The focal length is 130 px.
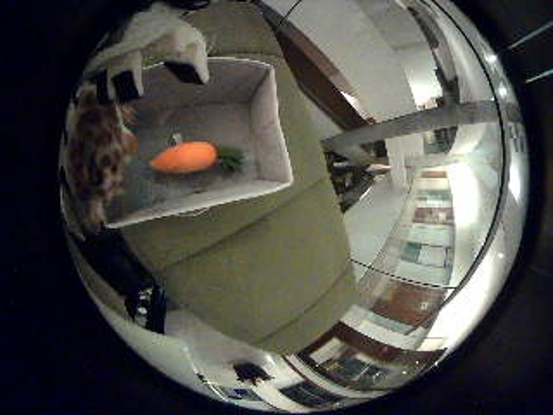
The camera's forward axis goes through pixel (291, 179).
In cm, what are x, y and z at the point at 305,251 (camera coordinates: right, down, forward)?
(5.5, 29.7, 45.2)

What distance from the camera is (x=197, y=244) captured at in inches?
10.60

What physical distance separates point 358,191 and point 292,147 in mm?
5860

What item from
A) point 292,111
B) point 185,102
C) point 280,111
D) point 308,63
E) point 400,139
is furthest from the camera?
point 308,63

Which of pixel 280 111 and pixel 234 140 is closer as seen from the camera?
pixel 234 140

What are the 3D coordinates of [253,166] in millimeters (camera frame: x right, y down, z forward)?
(-101, -22, 339)

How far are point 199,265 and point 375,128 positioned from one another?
5.094m

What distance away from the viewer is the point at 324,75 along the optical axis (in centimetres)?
460.6

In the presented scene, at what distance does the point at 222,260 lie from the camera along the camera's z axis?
29.8cm

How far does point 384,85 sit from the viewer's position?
2481 mm

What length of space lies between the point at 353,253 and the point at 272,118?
115.94 inches

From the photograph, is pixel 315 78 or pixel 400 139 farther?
pixel 315 78

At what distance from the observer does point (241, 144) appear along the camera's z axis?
0.323 m

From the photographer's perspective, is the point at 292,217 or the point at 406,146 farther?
the point at 406,146

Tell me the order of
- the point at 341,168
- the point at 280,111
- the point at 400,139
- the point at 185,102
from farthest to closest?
the point at 341,168 → the point at 400,139 → the point at 280,111 → the point at 185,102

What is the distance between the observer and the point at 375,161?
6251 millimetres

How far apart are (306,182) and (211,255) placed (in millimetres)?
390

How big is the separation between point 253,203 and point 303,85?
4784mm

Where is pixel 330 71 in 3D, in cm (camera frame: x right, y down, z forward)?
(162.6, -417.9, 417.4)

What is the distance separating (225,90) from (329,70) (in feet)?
19.147

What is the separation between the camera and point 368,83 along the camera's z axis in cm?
271.3

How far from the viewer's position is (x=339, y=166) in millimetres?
5823

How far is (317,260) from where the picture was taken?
48.4 centimetres
